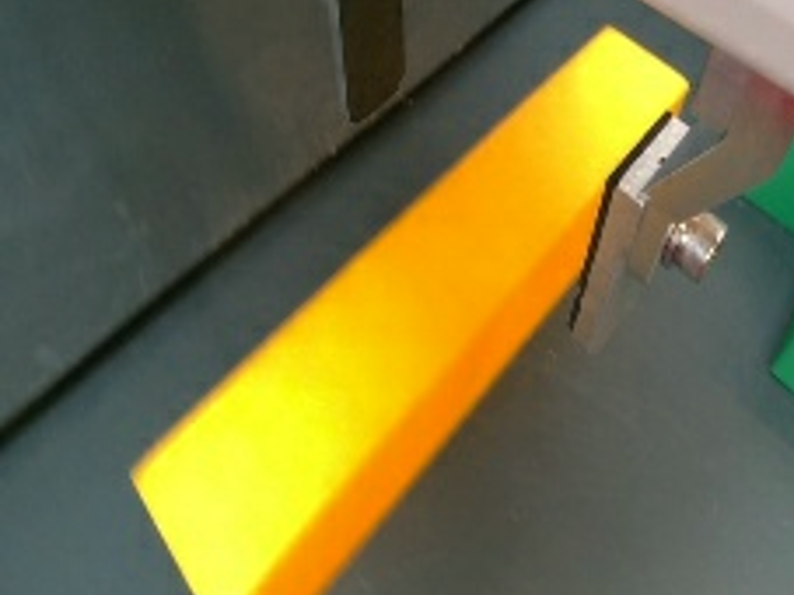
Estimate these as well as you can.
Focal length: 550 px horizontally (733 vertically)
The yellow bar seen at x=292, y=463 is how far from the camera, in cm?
13.0 centimetres
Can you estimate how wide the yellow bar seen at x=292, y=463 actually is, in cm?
5.4 centimetres
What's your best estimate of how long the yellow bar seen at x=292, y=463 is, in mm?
197 millimetres
